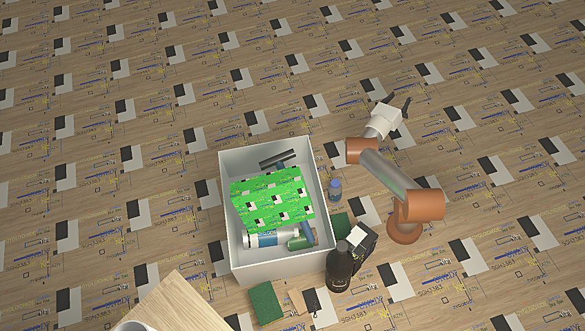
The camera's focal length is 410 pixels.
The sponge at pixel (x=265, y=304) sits 1.2 meters from the camera.
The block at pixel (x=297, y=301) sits 1.2 meters from the camera.
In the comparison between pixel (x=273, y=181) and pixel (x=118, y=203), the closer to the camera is pixel (x=273, y=181).
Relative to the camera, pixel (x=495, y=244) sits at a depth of 1.3 meters.
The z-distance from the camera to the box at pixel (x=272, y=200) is 1.1 meters.
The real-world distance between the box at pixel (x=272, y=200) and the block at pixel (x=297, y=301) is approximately 0.3 meters.
